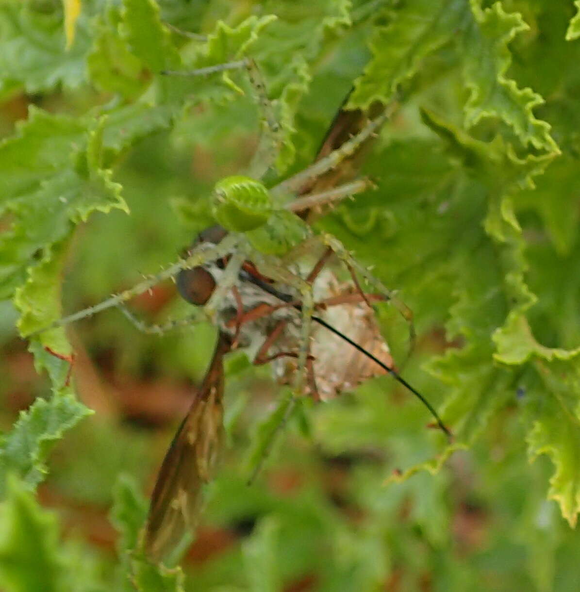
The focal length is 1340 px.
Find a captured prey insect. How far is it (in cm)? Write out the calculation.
Position in the image: (266, 308)
Endpoints: (159, 557), (337, 120)
Apparent size = √((337 - 159)² + (557 - 120)²) = 472 px
True size ≈ 3.0 cm
Depth = focal length × true size / apparent size = 1340 × 3.0 / 472 = 8.5 cm
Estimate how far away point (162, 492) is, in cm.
7.9
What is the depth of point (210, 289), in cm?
8.5
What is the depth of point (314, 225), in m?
0.088
